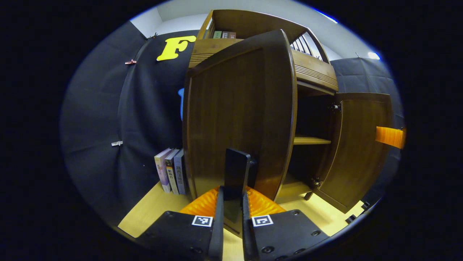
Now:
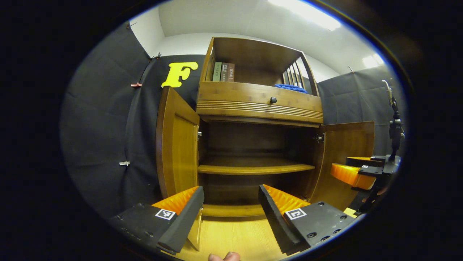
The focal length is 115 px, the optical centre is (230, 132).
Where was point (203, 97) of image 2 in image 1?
[198, 52]
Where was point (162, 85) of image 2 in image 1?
[158, 59]
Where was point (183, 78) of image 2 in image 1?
[180, 50]
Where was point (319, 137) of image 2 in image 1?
[336, 106]
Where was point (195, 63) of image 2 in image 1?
[193, 37]
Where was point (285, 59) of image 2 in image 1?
[291, 33]
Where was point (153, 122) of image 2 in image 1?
[148, 96]
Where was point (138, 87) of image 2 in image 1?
[132, 64]
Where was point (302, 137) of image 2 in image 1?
[315, 109]
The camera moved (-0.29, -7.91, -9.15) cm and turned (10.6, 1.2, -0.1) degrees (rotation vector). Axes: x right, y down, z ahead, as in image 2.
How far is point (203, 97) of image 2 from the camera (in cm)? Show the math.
In image 1: (198, 52)
Lens distortion: too large to triangulate
Depth by eye ≈ 40.4 cm
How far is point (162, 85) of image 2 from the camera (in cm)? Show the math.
In image 1: (158, 59)
Lens distortion: too large to triangulate
Depth by eye ≈ 77.1 cm
